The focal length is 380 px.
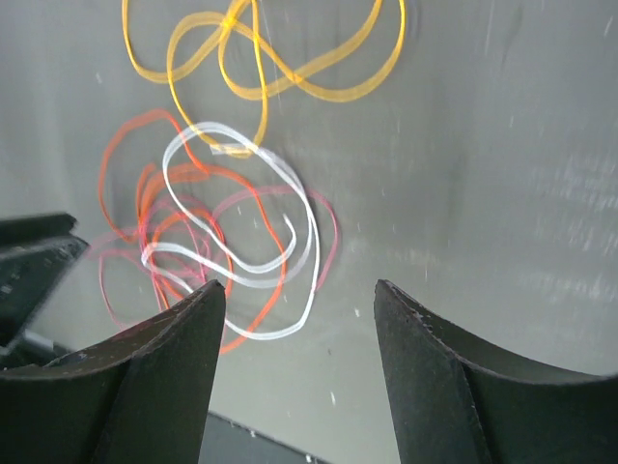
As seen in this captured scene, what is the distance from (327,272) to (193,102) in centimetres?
15.6

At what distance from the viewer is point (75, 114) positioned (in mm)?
333

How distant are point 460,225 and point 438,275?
0.03 m

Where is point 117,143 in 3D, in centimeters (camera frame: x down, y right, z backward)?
(-7.8, -16.2, -31.8)

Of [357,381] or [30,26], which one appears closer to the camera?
[357,381]

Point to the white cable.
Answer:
[315,252]

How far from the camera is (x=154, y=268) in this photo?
33.2 centimetres

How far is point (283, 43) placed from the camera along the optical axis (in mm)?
235

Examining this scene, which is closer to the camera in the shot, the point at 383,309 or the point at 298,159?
the point at 383,309

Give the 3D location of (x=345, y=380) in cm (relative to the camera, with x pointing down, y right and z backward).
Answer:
(10.4, 2.6, -27.0)

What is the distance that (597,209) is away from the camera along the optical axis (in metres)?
0.18

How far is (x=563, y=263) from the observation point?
0.639 ft

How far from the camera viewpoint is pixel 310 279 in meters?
0.26

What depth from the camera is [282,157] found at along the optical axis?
0.25 metres

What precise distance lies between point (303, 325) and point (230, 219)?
0.311ft

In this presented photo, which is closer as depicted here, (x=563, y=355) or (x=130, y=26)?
(x=563, y=355)

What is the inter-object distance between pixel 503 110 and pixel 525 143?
0.02m

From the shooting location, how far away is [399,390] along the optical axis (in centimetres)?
11.0
